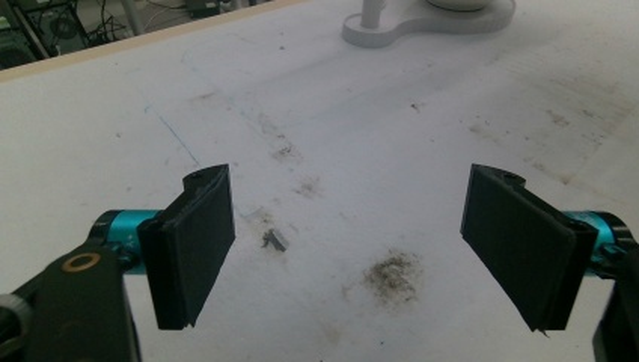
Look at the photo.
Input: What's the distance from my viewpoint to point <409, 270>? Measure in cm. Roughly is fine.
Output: roughly 17 cm
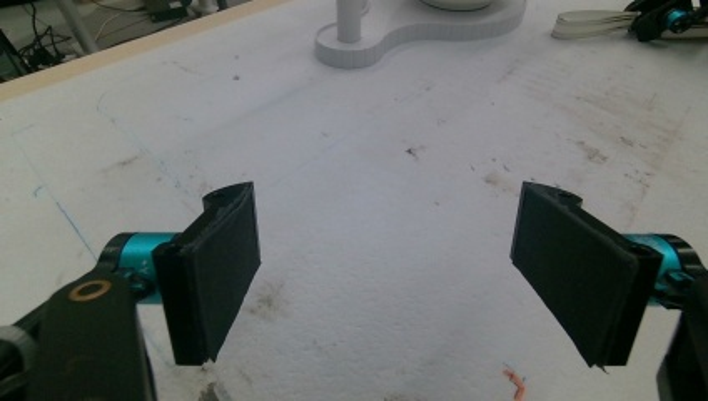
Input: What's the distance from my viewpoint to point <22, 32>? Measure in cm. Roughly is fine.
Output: roughly 156 cm
